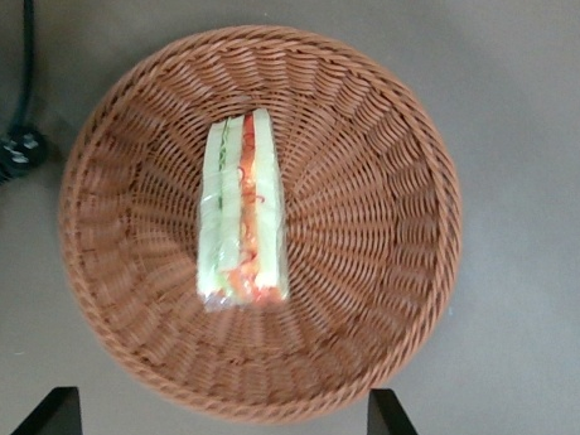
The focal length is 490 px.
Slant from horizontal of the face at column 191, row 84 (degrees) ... 60
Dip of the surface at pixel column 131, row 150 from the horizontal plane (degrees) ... 57
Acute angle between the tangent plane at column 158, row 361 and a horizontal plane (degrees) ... 60
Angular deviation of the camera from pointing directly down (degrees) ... 7
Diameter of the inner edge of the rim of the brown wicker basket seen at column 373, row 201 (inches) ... 10.7
